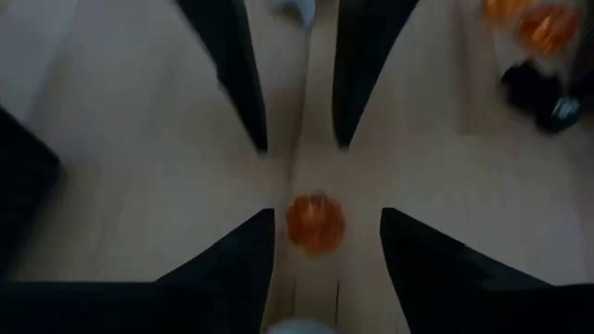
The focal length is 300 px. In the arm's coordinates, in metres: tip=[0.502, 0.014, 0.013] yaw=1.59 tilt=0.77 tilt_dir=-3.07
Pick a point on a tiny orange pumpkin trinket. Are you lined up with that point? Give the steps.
Tiny orange pumpkin trinket: at (314, 213)
Spot straight below the gripper: (329, 221)
Gap right in the picture ~ -0.006 m
Gap up in the picture ~ 0.003 m
Picture right, in the arm's axes = (cos(yaw), sin(yaw)) = (cos(1.59), sin(1.59)) = (-0.019, 1.000)
Picture up, in the arm's axes = (-sin(yaw), cos(yaw)) = (-1.000, -0.019)
Move = gap right * picture right + gap up * picture up = -0.006 * (-0.019, 1.000) + 0.003 * (-1.000, -0.019) = (-0.003, -0.006) m
New position = tip + move = (0.502, 0.014) + (-0.003, -0.006) = (0.499, 0.008) m
Distance to move = sqrt((-0.003)**2 + (-0.006)**2) = 0.007 m
Lined up (within 0.02 m)? 0.007 < 0.02, so yes
